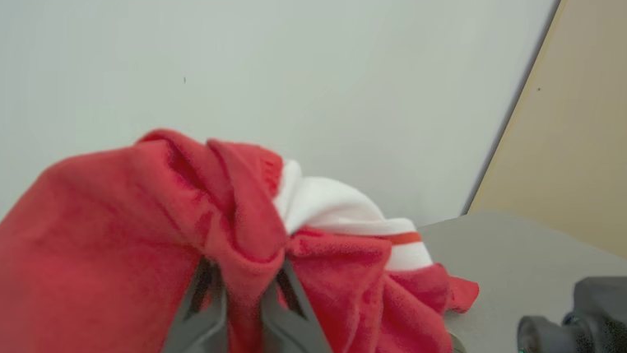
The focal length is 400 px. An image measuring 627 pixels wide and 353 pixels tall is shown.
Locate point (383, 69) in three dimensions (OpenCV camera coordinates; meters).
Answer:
(0.162, -0.252, 1.043)

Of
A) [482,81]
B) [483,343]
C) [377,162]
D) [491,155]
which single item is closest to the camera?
[483,343]

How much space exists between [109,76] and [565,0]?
1427mm

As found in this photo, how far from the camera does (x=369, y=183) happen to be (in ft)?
3.883

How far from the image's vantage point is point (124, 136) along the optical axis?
616mm

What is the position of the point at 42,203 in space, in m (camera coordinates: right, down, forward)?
(-0.079, 0.007, 0.106)

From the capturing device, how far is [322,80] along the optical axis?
0.907 m

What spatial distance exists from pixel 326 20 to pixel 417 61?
0.367 m

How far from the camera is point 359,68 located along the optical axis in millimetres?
976

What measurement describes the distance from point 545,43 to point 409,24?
0.688 metres

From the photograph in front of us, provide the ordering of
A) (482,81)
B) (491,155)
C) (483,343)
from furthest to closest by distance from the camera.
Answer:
(491,155) > (482,81) > (483,343)

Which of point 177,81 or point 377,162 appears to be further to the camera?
point 377,162

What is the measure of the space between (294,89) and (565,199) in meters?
0.989

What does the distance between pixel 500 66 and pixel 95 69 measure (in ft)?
4.307

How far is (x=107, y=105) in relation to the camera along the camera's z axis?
582 millimetres

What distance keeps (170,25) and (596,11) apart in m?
1.301

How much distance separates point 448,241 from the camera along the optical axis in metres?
0.948

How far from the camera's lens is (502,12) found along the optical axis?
1344mm

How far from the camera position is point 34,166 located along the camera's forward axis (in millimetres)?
524

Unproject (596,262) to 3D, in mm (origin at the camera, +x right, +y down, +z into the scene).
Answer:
(615, 192, 976)

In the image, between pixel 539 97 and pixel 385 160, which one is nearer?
pixel 385 160

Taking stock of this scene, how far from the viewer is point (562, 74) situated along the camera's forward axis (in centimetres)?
143.8

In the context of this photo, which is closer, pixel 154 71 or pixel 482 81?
pixel 154 71
